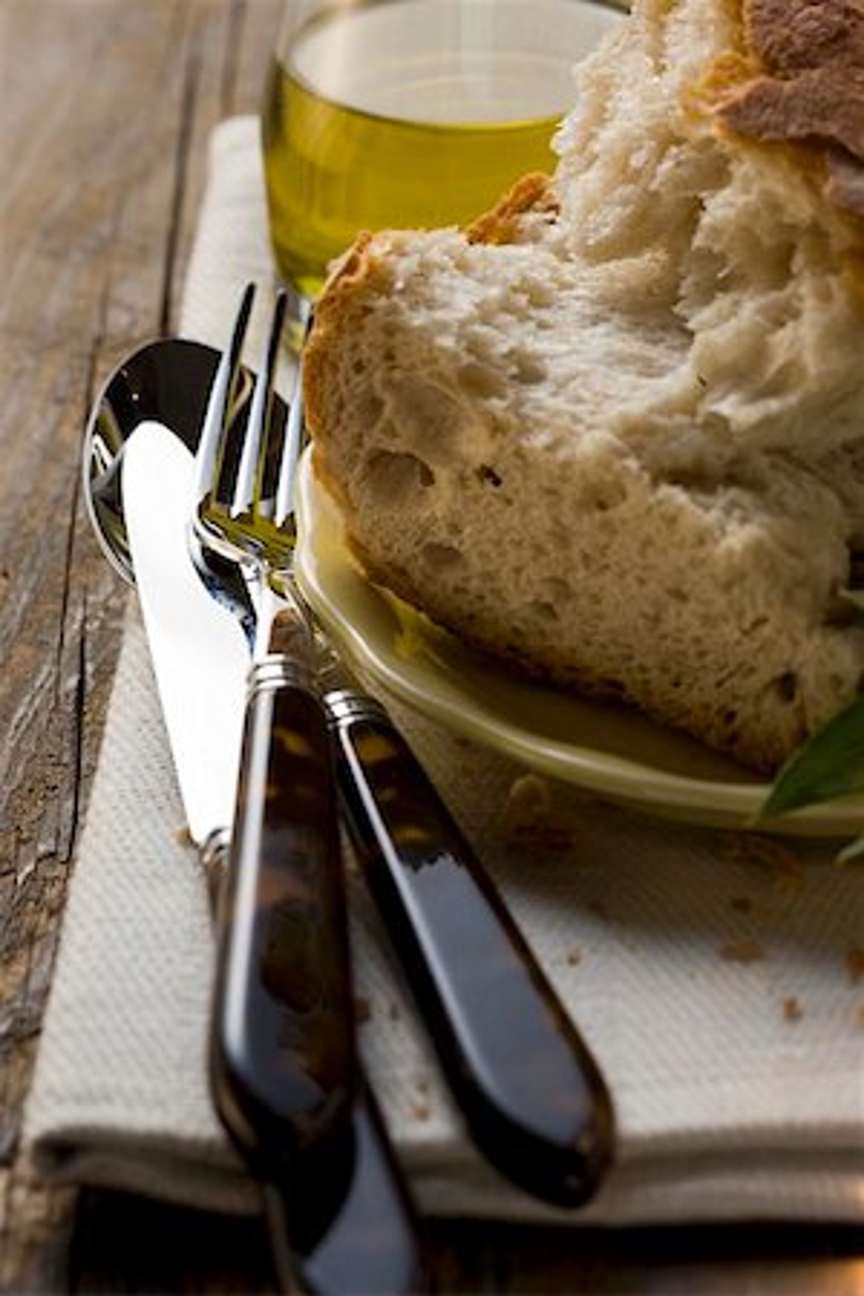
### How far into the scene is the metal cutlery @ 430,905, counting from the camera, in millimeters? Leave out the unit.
638

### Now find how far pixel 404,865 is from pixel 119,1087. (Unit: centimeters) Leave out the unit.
6.6

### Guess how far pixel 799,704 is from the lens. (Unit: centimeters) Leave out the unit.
69.1

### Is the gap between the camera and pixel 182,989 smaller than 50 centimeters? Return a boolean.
false

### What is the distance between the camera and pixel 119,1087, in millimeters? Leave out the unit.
631

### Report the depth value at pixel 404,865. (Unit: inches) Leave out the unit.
25.6

